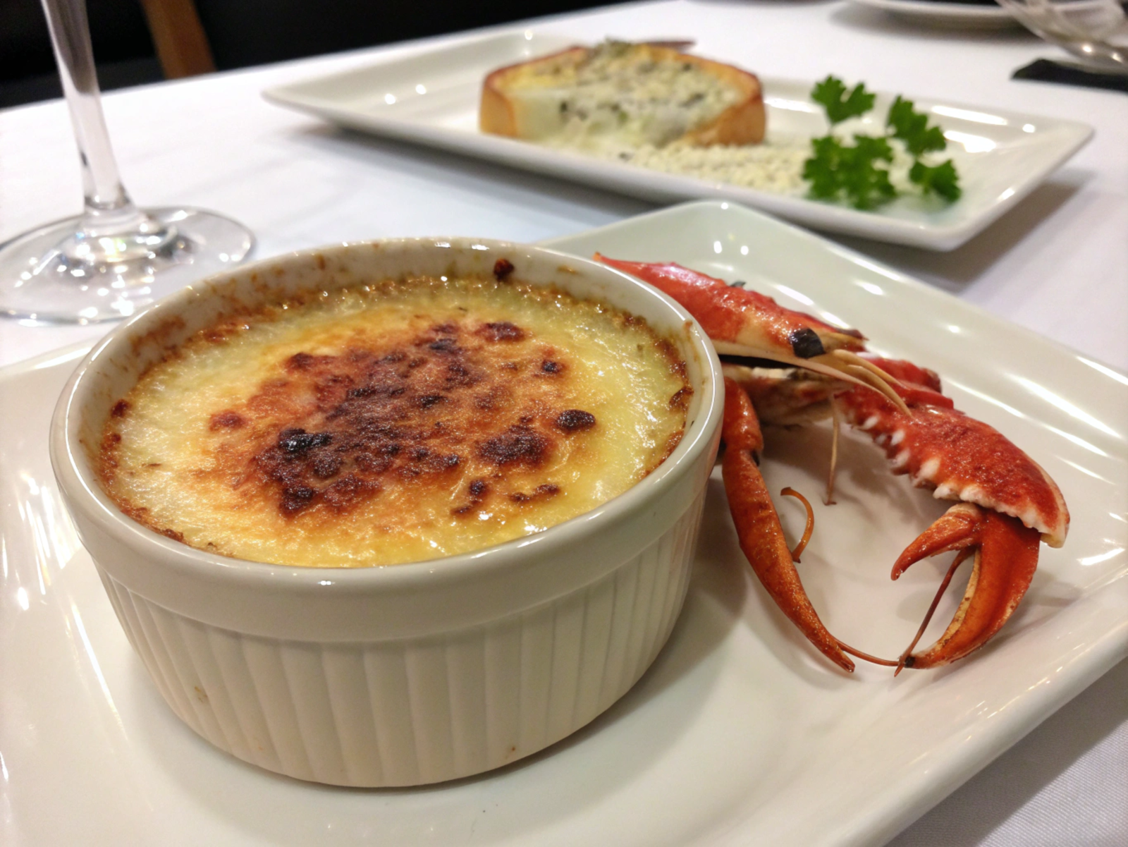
What's nearer the camera in this picture, the parsley sprig at (873, 151) or the toasted bread crust at (706, 135)? Reply in plain English.
It looks like the parsley sprig is nearer.

Does the parsley sprig at (873, 151) stretch wider than 20 millimetres? True or false?
true

What would a ruler say the toasted bread crust at (706, 135) is, lengthwise? Reply in plain English.
It measures roughly 94 millimetres.

Please estimate the real-world length of the ramekin rim at (409, 570), taking its longest visible dimension. Reply in plain English.
96 millimetres end to end.

